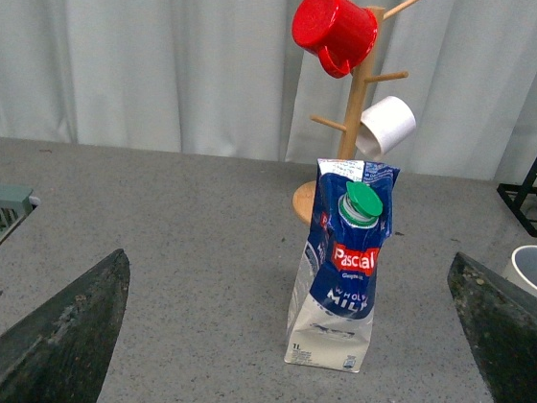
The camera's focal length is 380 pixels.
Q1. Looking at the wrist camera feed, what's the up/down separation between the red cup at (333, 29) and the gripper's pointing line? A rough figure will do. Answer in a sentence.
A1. On the wrist cam picture, the red cup at (333, 29) is away from where the fingers aim, vertically, by 2 centimeters up.

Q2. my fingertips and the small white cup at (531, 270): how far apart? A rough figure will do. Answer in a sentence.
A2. The small white cup at (531, 270) lies roughly 43 centimeters from the fingertips.

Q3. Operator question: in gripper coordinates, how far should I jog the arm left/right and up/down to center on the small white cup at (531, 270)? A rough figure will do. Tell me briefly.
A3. You'd move 29 centimeters right and 20 centimeters down.

